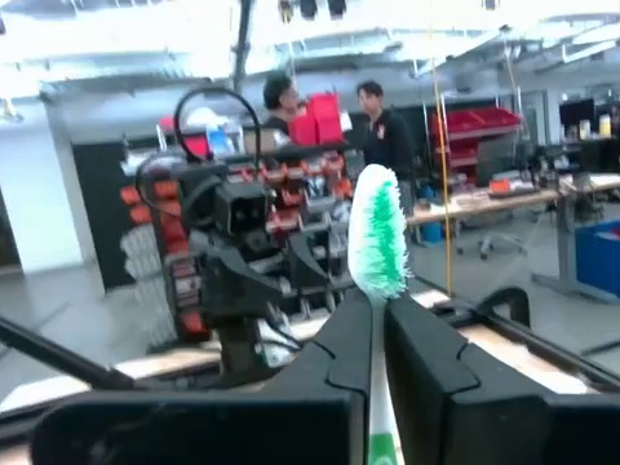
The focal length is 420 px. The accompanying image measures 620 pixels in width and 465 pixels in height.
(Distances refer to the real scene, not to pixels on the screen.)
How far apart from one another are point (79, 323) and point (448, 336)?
3855 millimetres

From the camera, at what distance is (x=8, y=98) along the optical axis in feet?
14.831

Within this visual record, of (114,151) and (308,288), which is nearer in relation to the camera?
(308,288)

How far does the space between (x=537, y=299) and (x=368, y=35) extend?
3316 millimetres

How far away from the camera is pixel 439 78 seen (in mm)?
4539

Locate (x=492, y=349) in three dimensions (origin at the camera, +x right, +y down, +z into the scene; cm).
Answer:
(24.2, 15.5, 53.7)

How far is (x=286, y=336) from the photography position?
613mm

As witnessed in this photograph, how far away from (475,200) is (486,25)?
304.2 centimetres

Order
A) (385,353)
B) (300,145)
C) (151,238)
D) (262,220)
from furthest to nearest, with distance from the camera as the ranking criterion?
(151,238), (300,145), (262,220), (385,353)

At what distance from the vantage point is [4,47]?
398.9 cm

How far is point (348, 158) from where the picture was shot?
2.161m

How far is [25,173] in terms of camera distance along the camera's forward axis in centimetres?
468.0

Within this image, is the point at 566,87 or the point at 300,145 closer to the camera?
the point at 300,145

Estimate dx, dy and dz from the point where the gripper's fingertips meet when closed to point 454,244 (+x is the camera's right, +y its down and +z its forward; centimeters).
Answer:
(144.4, 10.6, 403.4)

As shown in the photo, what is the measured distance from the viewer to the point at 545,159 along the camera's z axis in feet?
9.510

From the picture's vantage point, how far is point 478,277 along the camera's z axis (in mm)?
3126

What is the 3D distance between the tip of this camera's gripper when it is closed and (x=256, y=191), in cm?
34.7

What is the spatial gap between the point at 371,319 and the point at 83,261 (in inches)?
217.19

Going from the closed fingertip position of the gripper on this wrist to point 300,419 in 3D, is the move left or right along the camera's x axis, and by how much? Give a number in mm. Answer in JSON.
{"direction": "left", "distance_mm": 18}

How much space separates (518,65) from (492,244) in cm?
214.5

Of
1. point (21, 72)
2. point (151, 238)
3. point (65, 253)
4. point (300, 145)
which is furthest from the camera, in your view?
point (65, 253)

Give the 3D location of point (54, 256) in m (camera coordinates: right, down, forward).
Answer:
(-2.863, 0.271, 4.846)

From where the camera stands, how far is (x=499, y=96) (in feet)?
14.913

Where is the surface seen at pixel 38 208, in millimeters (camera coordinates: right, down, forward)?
(-2979, -261, 4741)

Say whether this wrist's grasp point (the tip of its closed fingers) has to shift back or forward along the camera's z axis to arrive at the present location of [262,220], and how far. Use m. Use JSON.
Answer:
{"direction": "forward", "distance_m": 0.345}

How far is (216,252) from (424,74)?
4.799 m

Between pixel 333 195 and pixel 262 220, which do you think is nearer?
pixel 262 220
